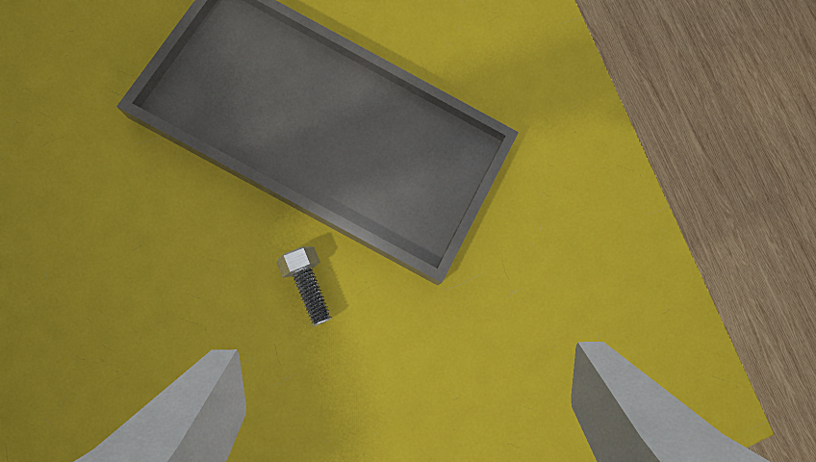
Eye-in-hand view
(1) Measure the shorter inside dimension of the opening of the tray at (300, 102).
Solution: 118 mm
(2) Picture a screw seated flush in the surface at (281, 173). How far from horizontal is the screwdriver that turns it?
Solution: 90°
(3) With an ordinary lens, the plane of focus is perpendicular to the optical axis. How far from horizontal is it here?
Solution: 13°
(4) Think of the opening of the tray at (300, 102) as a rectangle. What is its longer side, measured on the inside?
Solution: 251 mm
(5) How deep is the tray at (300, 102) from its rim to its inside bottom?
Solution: 12 mm
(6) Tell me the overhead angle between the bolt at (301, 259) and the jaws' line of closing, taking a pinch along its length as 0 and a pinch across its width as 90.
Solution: 68°
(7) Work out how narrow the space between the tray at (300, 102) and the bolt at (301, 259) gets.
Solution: 20 mm
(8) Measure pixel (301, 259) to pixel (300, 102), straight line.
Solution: 126 mm
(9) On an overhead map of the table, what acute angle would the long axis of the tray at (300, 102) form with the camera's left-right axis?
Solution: 28°
